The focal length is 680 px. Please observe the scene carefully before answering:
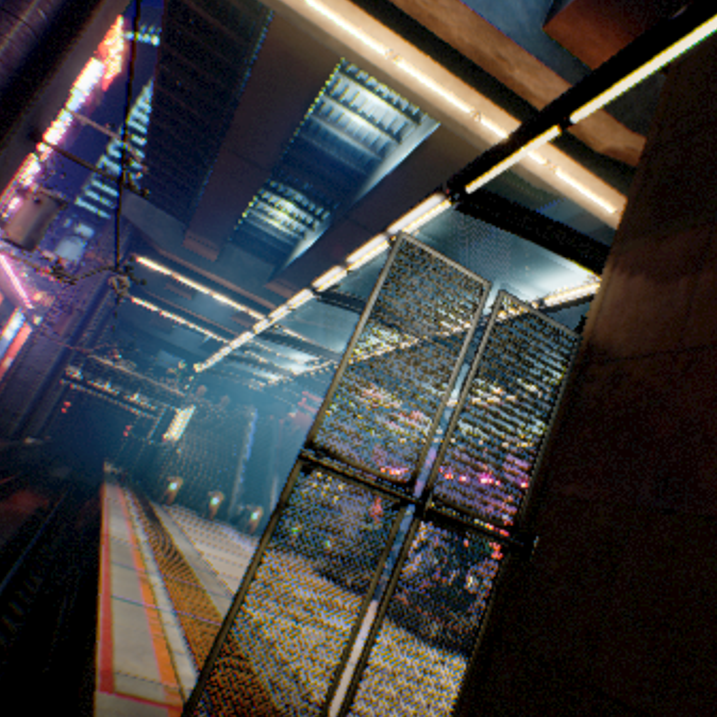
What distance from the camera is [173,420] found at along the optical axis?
47.5m

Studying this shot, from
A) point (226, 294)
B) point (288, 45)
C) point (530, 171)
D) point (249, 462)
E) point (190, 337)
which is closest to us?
point (530, 171)

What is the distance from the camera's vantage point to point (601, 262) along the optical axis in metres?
9.59

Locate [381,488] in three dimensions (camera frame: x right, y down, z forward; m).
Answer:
(0.25, 1.19, 6.38)

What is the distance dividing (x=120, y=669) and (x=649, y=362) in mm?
6069

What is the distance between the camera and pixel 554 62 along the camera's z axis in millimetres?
15199

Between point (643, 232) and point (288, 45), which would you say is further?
point (288, 45)

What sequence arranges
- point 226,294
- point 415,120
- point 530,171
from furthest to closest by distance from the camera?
point 226,294, point 415,120, point 530,171

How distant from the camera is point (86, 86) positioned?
221 ft

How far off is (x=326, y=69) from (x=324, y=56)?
56 cm

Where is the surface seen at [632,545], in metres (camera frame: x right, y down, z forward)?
(2.32, 1.59, 5.48)

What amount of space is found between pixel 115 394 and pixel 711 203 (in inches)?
1878

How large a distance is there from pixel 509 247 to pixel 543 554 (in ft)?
88.7

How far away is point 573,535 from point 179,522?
73.4 ft

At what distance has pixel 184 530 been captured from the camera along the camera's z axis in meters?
24.2

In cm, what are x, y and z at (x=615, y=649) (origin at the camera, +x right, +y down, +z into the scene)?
(205, 231, 519)

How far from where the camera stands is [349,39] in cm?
1647

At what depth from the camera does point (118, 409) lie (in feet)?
266

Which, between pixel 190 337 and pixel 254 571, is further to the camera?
pixel 190 337

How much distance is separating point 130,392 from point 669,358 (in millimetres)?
46240

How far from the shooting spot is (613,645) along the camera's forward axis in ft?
17.1

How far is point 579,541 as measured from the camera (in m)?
6.15
